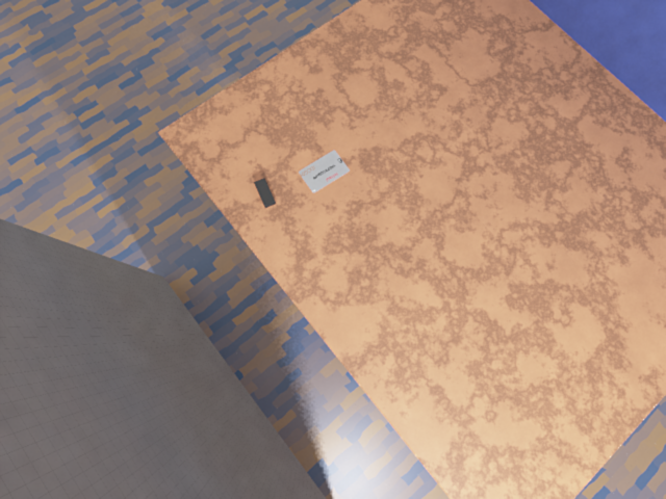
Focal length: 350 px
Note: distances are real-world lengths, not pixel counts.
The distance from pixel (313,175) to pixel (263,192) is 103 mm.
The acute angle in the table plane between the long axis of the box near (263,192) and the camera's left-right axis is 65°.
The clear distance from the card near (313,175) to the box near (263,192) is 64 mm.
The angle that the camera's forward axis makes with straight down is 13°.
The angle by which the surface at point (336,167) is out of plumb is 90°.
